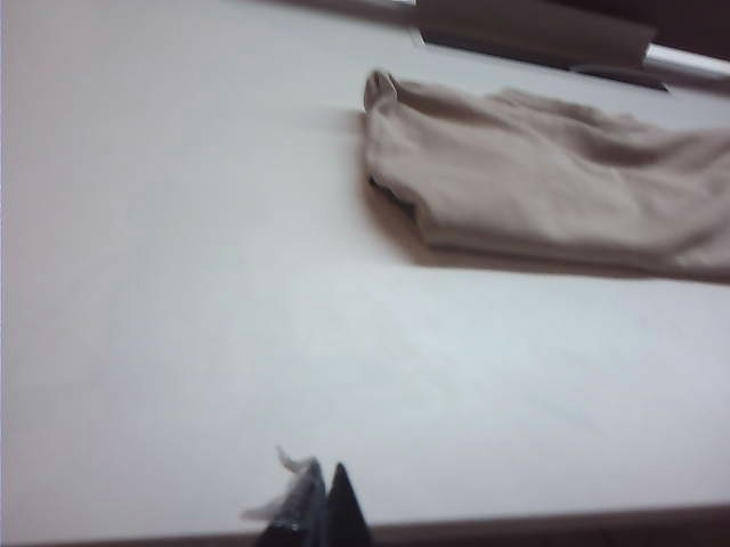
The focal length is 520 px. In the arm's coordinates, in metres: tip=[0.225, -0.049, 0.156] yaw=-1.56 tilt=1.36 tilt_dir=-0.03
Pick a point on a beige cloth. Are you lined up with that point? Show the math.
Beige cloth: at (513, 171)
Going straight down, the gripper lands: below the picture
Offset right in the picture ≈ 0.133 m
Offset up in the picture ≈ 0.304 m
Picture right, in the arm's axes = (cos(yaw), sin(yaw)) = (cos(-1.56), sin(-1.56)) = (0.011, -1.000)
Picture up, in the arm's axes = (-sin(yaw), cos(yaw)) = (1.000, 0.011)
Move = offset right × picture right + offset up × picture up = 0.133 × (0.011, -1.000) + 0.304 × (1.000, 0.011) = (0.305, -0.130) m
Goal = tip + move = (0.225, -0.049) + (0.305, -0.130) = (0.530, -0.179) m
Distance to move = √(0.305² + (-0.130)²) = 0.332 m
Lined up (within 0.02 m)? 0.332 ≥ 0.02, so no
